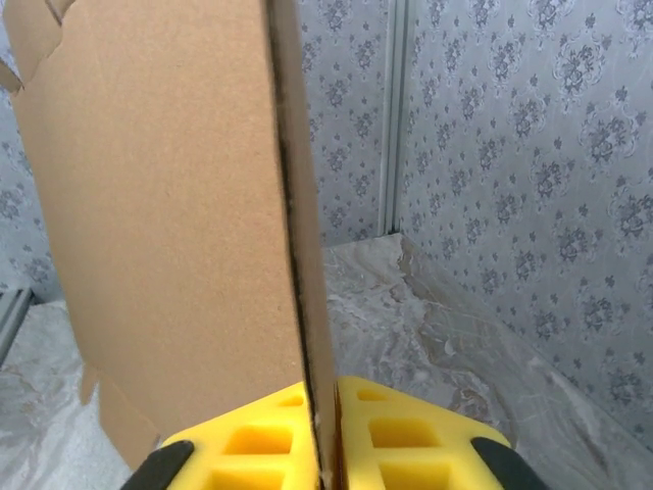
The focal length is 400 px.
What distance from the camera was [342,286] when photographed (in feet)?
2.309

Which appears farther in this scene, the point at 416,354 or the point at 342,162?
the point at 342,162

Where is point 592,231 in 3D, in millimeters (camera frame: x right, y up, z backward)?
(309, 17, -461)

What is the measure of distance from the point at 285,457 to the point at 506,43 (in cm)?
61.1

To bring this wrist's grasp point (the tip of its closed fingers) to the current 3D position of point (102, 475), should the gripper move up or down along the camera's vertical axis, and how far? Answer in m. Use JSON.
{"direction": "down", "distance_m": 0.207}

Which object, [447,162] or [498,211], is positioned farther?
[447,162]

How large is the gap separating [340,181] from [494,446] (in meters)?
0.799

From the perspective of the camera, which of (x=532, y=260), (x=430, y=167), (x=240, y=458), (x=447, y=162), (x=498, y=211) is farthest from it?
(x=430, y=167)

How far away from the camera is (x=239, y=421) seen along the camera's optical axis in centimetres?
7.1

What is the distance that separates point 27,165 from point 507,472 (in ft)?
2.558

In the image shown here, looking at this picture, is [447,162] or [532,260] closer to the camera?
[532,260]

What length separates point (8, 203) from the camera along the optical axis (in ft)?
2.116

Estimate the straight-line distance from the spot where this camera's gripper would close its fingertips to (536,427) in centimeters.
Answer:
46.5

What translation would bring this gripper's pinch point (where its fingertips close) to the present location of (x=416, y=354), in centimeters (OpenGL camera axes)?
(12.3, -11.8, -46.4)

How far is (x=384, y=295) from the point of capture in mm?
677

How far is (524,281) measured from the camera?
0.575 m

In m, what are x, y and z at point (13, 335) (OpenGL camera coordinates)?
(-0.490, -0.140, -0.615)

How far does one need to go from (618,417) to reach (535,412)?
0.101 m

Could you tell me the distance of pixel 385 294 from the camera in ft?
2.230

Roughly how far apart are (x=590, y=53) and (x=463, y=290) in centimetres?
38.8

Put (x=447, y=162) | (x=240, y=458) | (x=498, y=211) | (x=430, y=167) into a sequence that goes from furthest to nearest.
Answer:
(x=430, y=167), (x=447, y=162), (x=498, y=211), (x=240, y=458)

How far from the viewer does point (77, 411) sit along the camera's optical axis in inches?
19.10

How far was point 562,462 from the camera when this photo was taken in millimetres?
417

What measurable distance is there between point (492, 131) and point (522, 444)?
41.6cm

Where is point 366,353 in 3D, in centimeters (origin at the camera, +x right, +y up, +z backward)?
(5.5, -15.2, -56.1)

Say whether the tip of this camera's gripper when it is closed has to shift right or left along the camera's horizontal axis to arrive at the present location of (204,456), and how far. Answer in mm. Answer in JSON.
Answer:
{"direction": "left", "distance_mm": 20}

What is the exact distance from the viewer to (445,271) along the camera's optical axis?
0.748 metres
